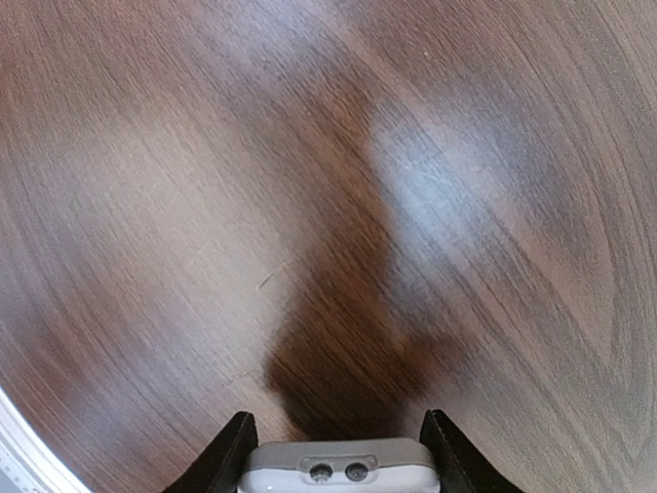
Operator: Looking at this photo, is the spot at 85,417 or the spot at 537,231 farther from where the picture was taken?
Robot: The spot at 85,417
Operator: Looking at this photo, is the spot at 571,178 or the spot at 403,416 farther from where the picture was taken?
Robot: The spot at 403,416
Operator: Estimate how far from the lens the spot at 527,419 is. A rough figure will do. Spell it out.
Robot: One hundred one millimetres
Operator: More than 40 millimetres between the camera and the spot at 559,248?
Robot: Yes
